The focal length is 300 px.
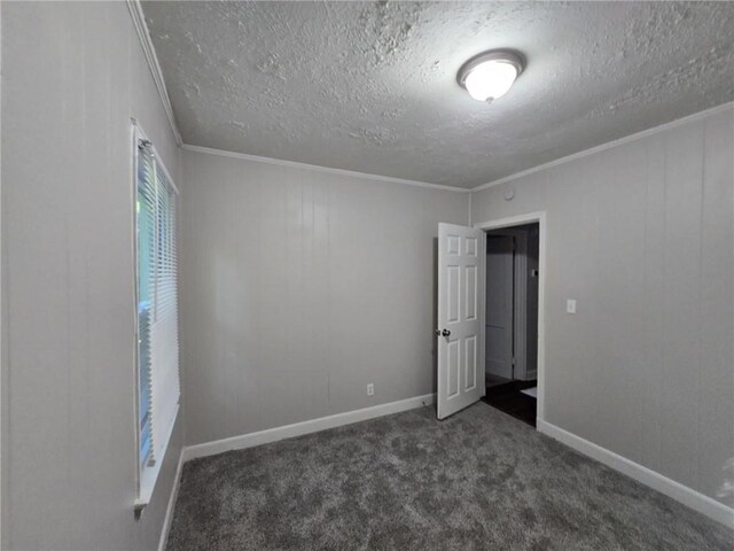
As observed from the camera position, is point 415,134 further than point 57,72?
Yes

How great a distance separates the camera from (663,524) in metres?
1.77

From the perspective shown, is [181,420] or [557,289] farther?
[557,289]

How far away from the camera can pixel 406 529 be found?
5.63 feet

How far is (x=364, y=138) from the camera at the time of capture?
2219 mm

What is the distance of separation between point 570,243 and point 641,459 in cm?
165

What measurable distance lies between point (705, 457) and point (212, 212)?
3.73m

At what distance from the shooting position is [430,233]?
11.0 feet

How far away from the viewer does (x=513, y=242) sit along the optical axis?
4312mm

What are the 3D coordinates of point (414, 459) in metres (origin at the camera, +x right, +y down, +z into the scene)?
(0.37, 1.44, 2.34)

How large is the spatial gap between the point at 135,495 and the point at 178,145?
2171 mm

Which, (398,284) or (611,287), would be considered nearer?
(611,287)

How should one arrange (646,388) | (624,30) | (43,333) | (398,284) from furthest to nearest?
1. (398,284)
2. (646,388)
3. (624,30)
4. (43,333)

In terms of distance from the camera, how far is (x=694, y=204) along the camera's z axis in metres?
1.89

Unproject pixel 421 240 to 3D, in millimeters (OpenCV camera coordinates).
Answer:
(600, -386, 3312)

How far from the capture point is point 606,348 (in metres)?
2.34

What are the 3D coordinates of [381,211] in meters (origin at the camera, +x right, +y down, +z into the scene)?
(0.15, -0.66, 3.10)

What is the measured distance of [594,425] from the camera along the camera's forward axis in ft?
7.84

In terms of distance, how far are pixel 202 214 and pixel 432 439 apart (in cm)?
269

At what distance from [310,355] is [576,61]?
105 inches

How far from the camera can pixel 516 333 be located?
4.30m

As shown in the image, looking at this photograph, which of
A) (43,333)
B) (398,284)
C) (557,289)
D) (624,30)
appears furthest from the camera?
(398,284)

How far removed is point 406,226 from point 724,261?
2.27 meters
